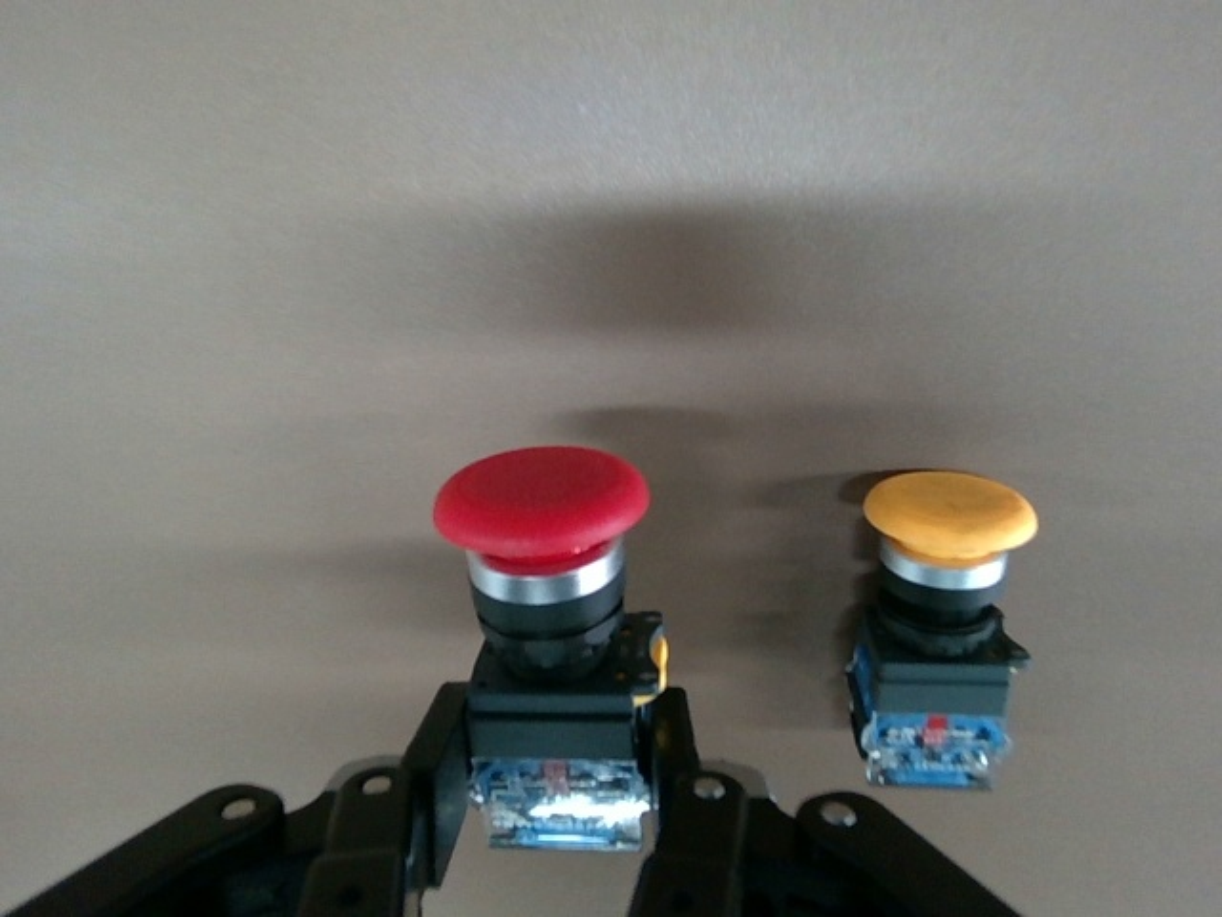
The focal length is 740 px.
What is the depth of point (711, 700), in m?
0.226
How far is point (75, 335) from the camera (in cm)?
20.9
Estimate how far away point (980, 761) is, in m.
0.191
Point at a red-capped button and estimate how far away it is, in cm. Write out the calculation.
Position in the image: (541, 507)
Edge pixels: (437, 528), (645, 486)
Size in the image = √((645 - 437)² + (528 - 486)²) = 212 px
True size ≈ 3.8 cm
Depth = focal length · true size / size in the image = 740 · 3.8 / 212 = 13.3 cm
